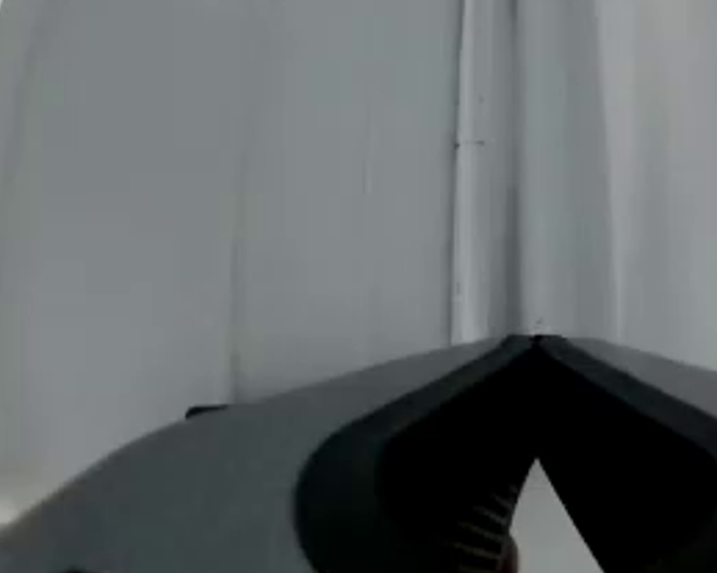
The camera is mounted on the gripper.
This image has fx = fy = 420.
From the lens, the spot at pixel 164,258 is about eighty-nine centimetres away.
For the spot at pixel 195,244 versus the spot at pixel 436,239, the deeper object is the spot at pixel 436,239.
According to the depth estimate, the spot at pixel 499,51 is one hundred four centimetres from the camera.
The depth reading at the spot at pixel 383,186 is one hundred two centimetres.
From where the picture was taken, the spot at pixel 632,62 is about ninety-four centimetres away.
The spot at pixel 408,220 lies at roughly one hundred four centimetres from the camera.
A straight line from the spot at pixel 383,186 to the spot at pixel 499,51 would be fifty-five centimetres long.
